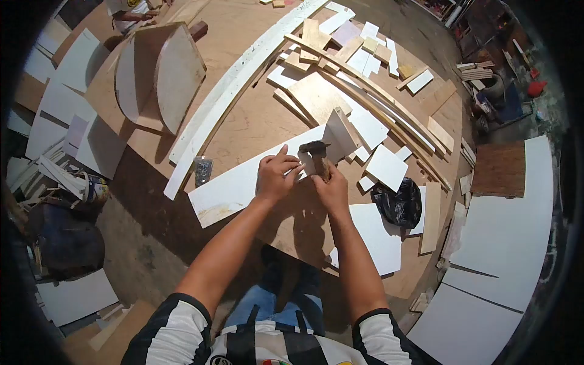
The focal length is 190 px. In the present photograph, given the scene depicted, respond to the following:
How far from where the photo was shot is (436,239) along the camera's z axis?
22.96 inches

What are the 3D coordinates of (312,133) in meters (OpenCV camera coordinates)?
(0.062, -0.119, 0.515)

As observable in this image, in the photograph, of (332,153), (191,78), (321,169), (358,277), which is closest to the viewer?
(358,277)

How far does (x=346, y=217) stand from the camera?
40.7 centimetres

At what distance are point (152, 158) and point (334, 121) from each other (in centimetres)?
69.6

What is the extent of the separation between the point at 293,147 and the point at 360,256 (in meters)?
0.326

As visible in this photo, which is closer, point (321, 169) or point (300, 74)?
point (321, 169)

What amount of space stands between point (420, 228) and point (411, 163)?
0.267 meters

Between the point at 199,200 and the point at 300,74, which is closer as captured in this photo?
the point at 199,200

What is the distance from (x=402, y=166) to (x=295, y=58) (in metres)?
0.571

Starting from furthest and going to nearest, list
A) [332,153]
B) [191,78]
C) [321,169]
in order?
1. [191,78]
2. [332,153]
3. [321,169]

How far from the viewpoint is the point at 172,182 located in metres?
0.567

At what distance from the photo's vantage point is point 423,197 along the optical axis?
1.990 feet

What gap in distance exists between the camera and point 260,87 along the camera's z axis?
66.4 centimetres

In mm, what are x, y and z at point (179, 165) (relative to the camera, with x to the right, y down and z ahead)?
(-390, -36, 579)

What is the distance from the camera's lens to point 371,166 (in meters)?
0.612

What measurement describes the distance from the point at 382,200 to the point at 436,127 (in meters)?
0.471

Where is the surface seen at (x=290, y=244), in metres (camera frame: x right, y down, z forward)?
(0.001, 0.228, 0.598)

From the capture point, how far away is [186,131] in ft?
2.013

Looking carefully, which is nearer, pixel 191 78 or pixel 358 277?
pixel 358 277

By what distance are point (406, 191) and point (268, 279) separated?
0.958 meters

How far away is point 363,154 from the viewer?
24.62 inches

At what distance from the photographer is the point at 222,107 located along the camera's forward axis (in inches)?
23.93
